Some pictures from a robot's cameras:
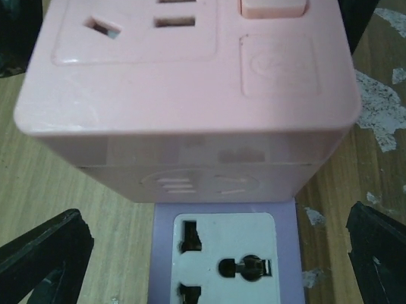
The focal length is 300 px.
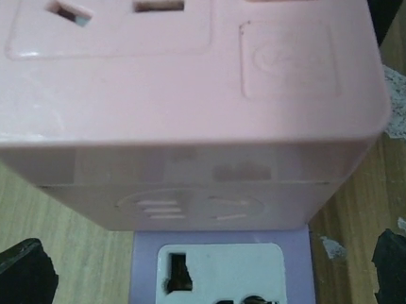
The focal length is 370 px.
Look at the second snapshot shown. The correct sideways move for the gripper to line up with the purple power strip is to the right.
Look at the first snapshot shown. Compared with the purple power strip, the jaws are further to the left in the image.
